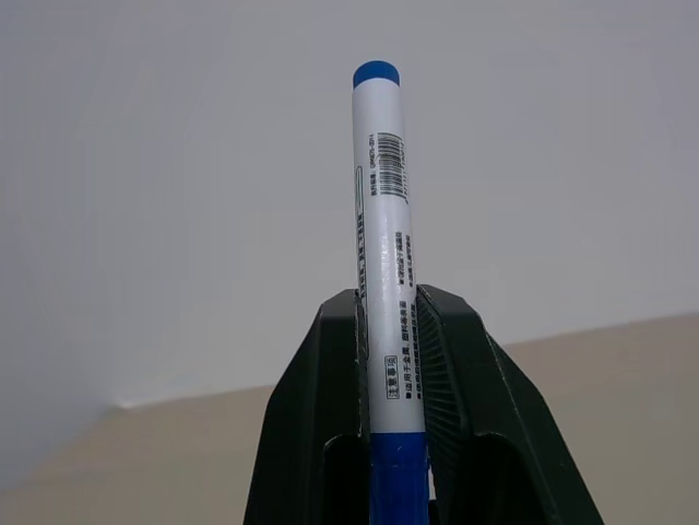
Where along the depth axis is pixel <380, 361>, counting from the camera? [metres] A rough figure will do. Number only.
0.09
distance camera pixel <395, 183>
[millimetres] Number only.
106
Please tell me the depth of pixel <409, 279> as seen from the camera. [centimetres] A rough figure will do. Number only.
10
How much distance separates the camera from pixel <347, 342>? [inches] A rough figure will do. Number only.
3
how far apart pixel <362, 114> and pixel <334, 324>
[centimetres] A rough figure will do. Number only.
6
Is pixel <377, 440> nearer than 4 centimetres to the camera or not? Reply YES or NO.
NO.
